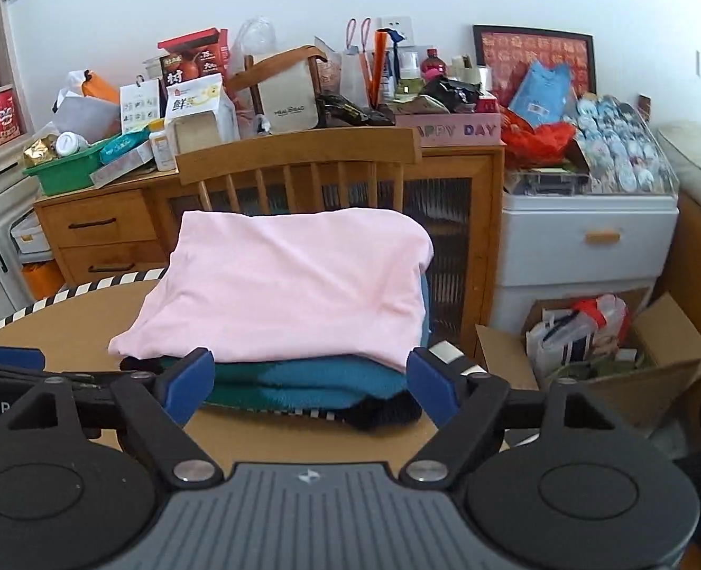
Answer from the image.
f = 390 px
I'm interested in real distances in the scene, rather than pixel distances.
(1) how far the spot at (557,274) from the spot at (202,293)
Solution: About 831 millimeters.
(2) Let me know the depth of the spot at (621,291).
Solution: About 876 millimeters.
(3) Find the distance between the spot at (414,361) and the camera.
Solution: About 123 millimeters.
(4) Along the viewing direction, how far away is the spot at (557,274)?
Solution: About 873 millimeters.
(5) camera distance: the spot at (365,358) less than the spot at (128,0)? Yes or no?
Solution: Yes.
(6) Between the spot at (202,293) and the spot at (488,202), which is further from where the shot was taken?
Solution: The spot at (488,202).
